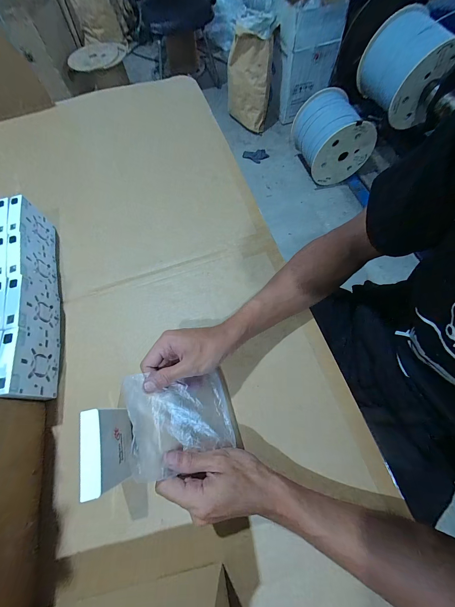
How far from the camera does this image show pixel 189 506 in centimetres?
24.7

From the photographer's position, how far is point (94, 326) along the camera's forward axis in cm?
42.4

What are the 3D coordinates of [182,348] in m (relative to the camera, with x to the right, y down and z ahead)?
(-0.057, 0.057, 0.310)

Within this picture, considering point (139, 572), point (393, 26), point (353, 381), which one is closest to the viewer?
point (139, 572)

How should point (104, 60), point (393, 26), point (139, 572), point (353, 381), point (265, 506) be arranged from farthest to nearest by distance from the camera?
point (104, 60), point (393, 26), point (353, 381), point (139, 572), point (265, 506)

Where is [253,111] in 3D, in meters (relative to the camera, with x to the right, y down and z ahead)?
(0.165, -1.230, 1.587)

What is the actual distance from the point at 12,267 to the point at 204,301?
297 mm

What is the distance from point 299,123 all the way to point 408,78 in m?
0.49

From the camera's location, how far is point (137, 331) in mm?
415

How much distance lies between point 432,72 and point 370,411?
4.958ft

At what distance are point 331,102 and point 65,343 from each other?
1622mm

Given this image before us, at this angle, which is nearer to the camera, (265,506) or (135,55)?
(265,506)

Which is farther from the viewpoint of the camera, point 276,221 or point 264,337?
point 276,221

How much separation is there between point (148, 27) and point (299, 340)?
234.5 cm

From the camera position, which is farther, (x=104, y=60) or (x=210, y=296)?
(x=104, y=60)

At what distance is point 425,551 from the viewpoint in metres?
0.24

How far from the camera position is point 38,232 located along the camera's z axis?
1.500 ft

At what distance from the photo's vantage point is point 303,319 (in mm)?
399

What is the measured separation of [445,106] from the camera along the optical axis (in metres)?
1.07

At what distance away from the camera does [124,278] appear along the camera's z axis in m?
0.46

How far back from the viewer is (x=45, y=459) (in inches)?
13.42

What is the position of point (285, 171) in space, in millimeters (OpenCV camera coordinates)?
(369, -839, 1572)

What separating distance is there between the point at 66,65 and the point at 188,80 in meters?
1.64
